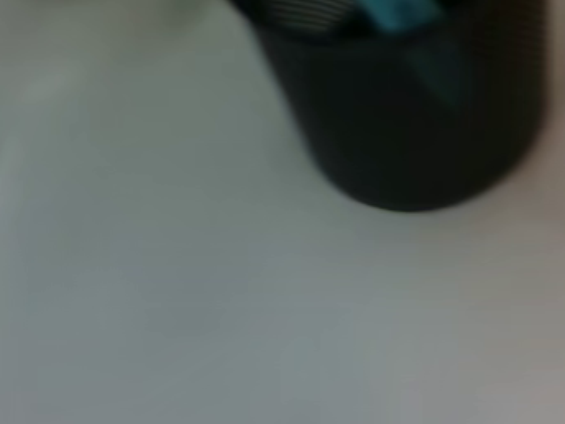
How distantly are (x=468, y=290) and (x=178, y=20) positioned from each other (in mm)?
149

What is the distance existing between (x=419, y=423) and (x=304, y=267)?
0.198ft

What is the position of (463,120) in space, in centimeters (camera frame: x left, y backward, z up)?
(-4.8, -26.3, 2.4)

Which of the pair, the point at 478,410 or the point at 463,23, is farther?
the point at 478,410

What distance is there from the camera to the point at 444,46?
226 mm

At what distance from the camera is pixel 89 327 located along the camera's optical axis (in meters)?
0.323

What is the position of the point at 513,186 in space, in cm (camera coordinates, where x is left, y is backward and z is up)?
(-7.0, -30.5, 0.8)

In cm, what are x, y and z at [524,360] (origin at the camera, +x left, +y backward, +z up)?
(-6.8, -28.4, -4.2)

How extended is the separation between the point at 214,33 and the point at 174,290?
98 mm

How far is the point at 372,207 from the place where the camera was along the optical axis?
12.38 inches

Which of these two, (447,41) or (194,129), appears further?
(194,129)

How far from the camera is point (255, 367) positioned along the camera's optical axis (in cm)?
30.3

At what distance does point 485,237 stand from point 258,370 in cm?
7.9

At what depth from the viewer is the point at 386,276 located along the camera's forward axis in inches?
11.97

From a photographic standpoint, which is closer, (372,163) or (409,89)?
(409,89)

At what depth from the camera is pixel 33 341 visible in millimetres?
327

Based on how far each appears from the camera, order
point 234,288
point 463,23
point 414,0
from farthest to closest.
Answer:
point 234,288 → point 414,0 → point 463,23

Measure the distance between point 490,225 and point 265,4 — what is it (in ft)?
0.312

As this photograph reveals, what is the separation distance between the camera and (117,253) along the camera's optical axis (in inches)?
13.06

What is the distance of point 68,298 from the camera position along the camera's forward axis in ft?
1.082

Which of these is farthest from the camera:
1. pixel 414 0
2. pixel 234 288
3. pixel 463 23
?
pixel 234 288

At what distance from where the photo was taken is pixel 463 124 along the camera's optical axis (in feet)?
0.865
